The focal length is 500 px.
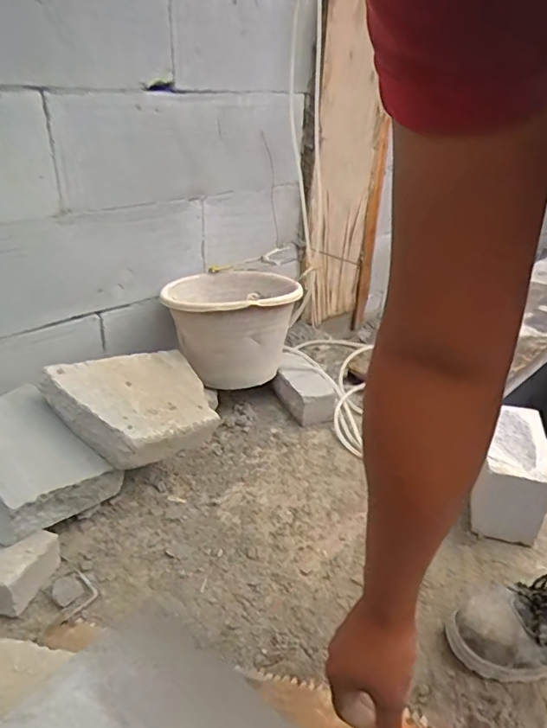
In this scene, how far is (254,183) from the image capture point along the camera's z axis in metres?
1.202

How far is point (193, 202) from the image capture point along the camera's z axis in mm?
1108

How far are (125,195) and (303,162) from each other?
19.13 inches

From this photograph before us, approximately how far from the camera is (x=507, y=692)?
0.629 m

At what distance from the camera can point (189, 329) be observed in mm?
1003

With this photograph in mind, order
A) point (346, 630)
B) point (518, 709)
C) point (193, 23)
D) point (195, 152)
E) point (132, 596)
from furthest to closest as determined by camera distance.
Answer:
point (195, 152)
point (193, 23)
point (132, 596)
point (518, 709)
point (346, 630)

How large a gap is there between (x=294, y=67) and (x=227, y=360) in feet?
2.243

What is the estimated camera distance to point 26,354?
1002 millimetres

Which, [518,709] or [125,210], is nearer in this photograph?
[518,709]

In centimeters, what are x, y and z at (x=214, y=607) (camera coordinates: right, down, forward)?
(-8.4, 34.6, 71.3)

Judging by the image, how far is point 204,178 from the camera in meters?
1.106

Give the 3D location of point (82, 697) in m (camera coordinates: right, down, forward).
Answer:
(-0.085, 0.148, 0.223)

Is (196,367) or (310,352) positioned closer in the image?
(196,367)

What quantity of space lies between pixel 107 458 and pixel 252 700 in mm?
631

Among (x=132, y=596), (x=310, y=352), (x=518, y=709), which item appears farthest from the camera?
(x=310, y=352)

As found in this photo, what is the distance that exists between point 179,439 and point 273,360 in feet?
1.044

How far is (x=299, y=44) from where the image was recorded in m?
1.112

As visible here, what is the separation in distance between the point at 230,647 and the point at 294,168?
3.426 ft

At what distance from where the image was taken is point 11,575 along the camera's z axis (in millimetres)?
669

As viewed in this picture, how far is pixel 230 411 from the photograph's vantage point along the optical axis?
1137 millimetres

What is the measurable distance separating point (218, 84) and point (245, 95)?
0.235ft

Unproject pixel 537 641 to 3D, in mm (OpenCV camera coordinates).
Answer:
(329, 347, 626)

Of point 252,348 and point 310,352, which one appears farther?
point 310,352
